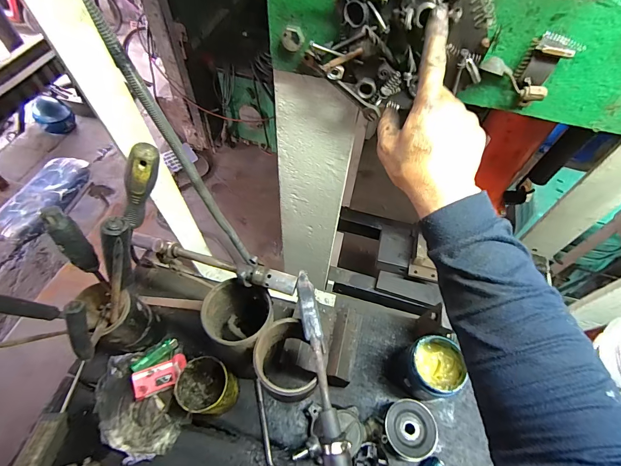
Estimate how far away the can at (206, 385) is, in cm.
51.2
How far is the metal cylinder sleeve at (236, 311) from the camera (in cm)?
47.0
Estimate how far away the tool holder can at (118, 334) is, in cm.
52.9
